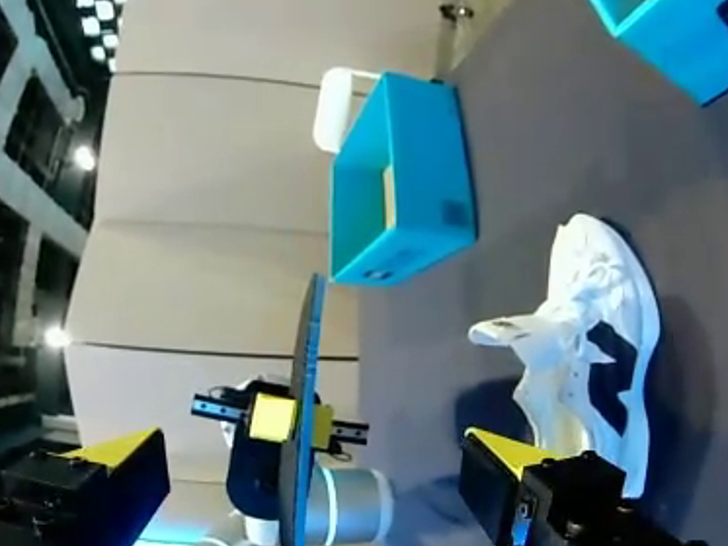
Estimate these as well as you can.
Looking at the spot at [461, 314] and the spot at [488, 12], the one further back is the spot at [488, 12].
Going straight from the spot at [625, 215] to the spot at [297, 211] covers 187 centimeters.
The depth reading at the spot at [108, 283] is 165 centimeters.
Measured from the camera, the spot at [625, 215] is 36 centimeters away.
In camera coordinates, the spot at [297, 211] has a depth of 211 centimeters.
